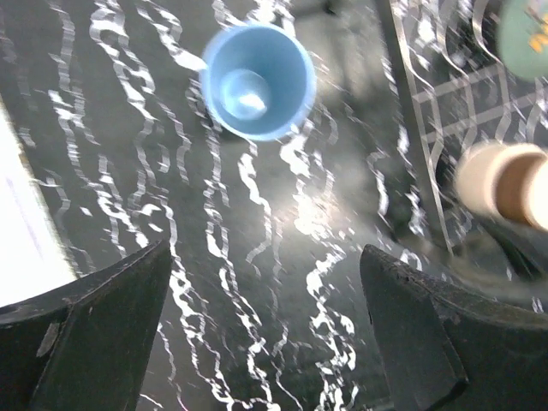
How far from the camera would you say the surface at 68,144 is?
=> about 32.0 centimeters
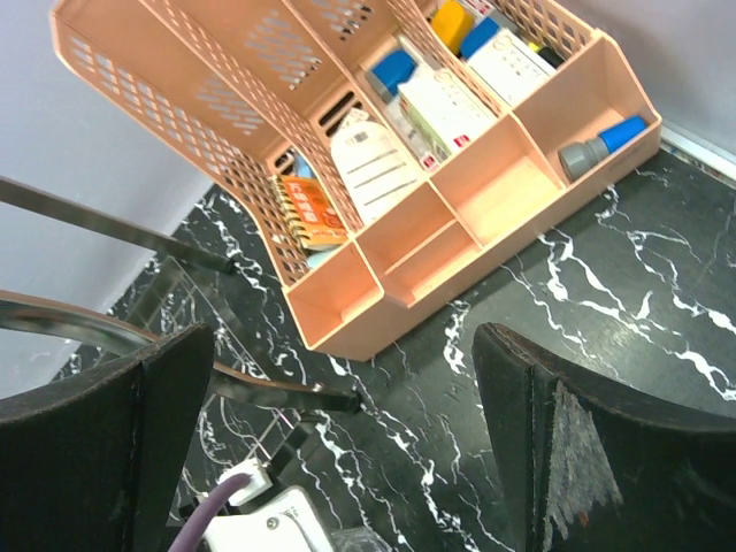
How far from the camera would you say the surface at 381,140 is?
=> about 49.6 centimeters
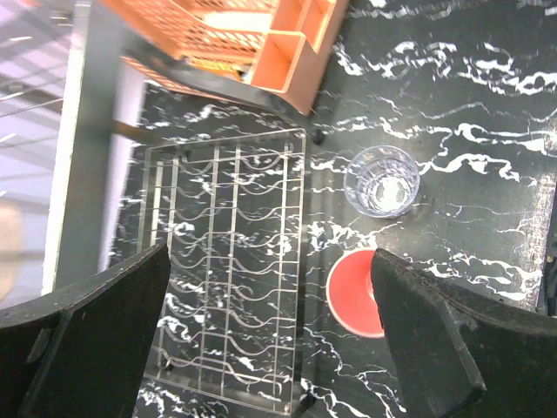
How far from the camera would you say the surface at 357,24 is?
=> about 51.6 centimeters
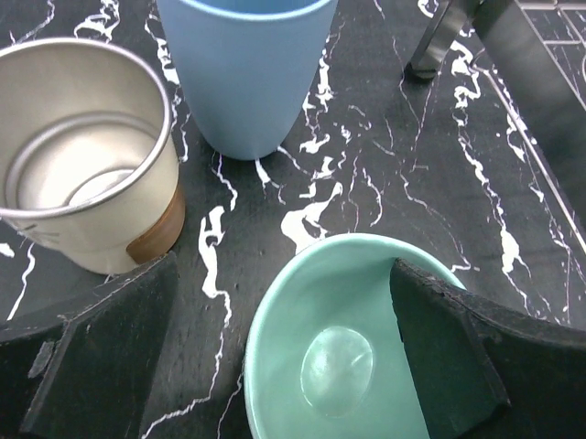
How far from the camera would you say the surface at 71,129 is?
=> about 17.0 centimeters
